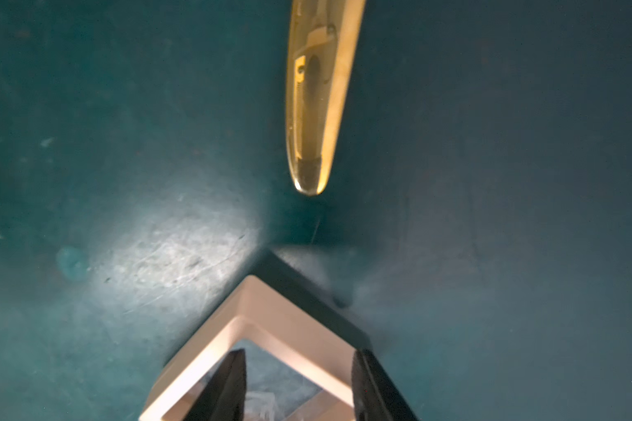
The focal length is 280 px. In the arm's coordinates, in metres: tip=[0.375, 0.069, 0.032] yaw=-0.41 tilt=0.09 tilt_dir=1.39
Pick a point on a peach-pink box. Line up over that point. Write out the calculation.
Peach-pink box: at (252, 296)
Where the gripper would land: (304, 373)
Error right in the picture ≈ -0.018 m
Error up in the picture ≈ 0.022 m
Picture right, in the arm's axes = (cos(yaw), sin(yaw)) = (cos(-0.41), sin(-0.41)) = (0.917, -0.399)
Picture up, in the arm's axes = (-sin(yaw), cos(yaw)) = (0.399, 0.917)
Move = error right × picture right + error up × picture up = -0.018 × (0.917, -0.399) + 0.022 × (0.399, 0.917) = (-0.008, 0.027) m
Goal = tip + move = (0.375, 0.069) + (-0.008, 0.027) = (0.367, 0.096) m
Distance to move = √((-0.008)² + 0.027²) = 0.028 m
Lined up before the move (within 0.02 m)? 0.028 ≥ 0.02, so no
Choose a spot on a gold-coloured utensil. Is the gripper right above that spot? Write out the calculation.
Gold-coloured utensil: at (312, 100)
Where the gripper would land: (304, 373)
Error right in the picture ≈ 0.001 m
Error up in the picture ≈ 0.081 m
Picture right, in the arm's axes = (cos(yaw), sin(yaw)) = (cos(-0.41), sin(-0.41)) = (0.917, -0.399)
Picture up, in the arm's axes = (-sin(yaw), cos(yaw)) = (0.399, 0.917)
Move = error right × picture right + error up × picture up = 0.001 × (0.917, -0.399) + 0.081 × (0.399, 0.917) = (0.033, 0.074) m
Goal = tip + move = (0.375, 0.069) + (0.033, 0.074) = (0.408, 0.143) m
Distance to move = √(0.033² + 0.074²) = 0.081 m
Lined up (within 0.02 m)? 0.081 ≥ 0.02, so no
